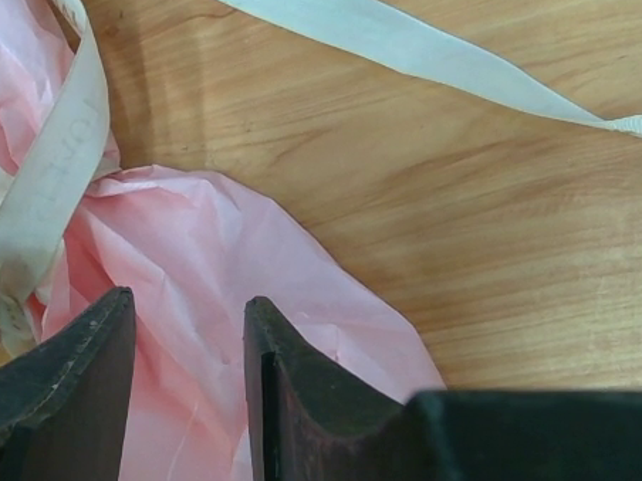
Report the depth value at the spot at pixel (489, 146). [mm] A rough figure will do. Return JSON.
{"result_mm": 223}

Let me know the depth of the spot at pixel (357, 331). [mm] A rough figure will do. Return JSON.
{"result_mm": 214}

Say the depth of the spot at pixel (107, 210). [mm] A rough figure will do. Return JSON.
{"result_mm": 225}

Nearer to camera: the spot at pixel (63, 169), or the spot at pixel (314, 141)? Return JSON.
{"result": "spot at pixel (63, 169)"}

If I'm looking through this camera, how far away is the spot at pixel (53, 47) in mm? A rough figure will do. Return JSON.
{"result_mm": 222}

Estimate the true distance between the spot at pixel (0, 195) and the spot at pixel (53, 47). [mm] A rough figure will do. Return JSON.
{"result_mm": 62}

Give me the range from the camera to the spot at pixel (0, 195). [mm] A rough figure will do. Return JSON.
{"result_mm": 215}

